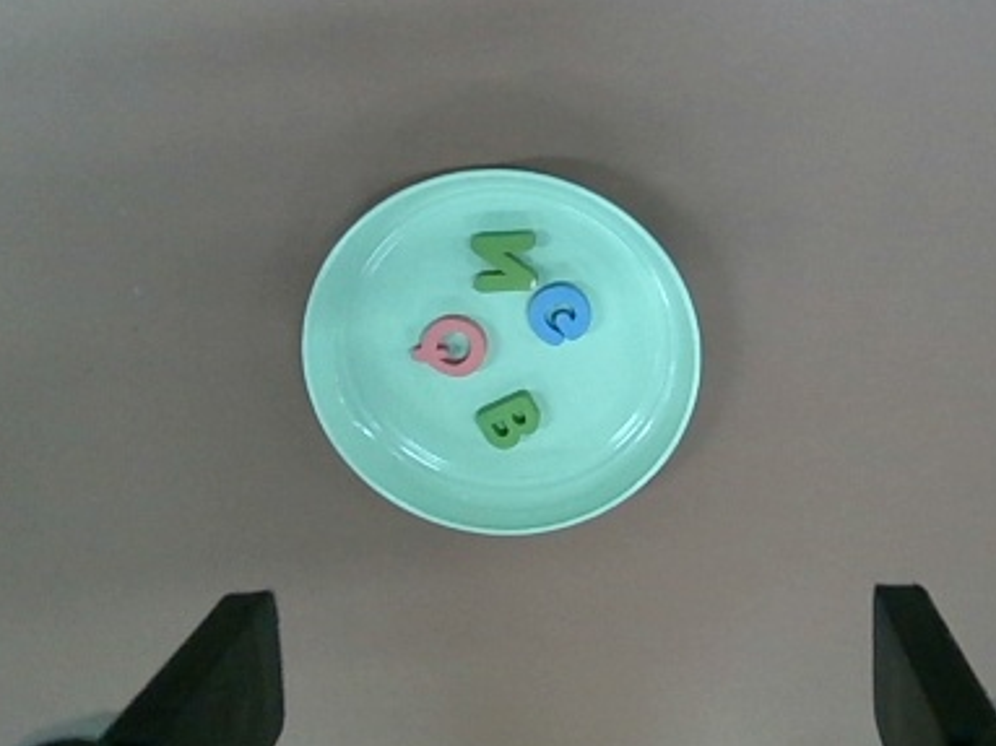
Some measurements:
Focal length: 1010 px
Tell me the width of the pale green plate at <612, 391> in the real world.
~7.8 inches.
For this image, determine the depth of the pale green plate at <612, 391>.
~20.9 inches.
